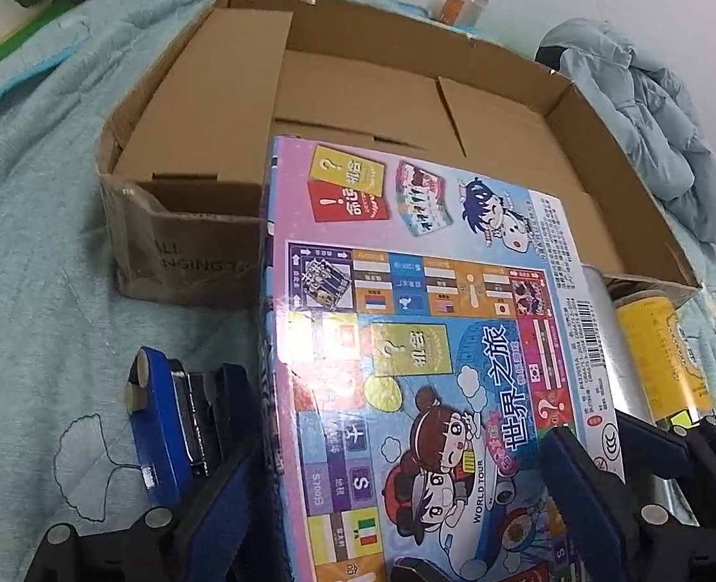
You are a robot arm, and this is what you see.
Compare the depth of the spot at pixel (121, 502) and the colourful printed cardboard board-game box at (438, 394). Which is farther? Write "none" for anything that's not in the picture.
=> the spot at pixel (121, 502)
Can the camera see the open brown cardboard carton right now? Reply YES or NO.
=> YES
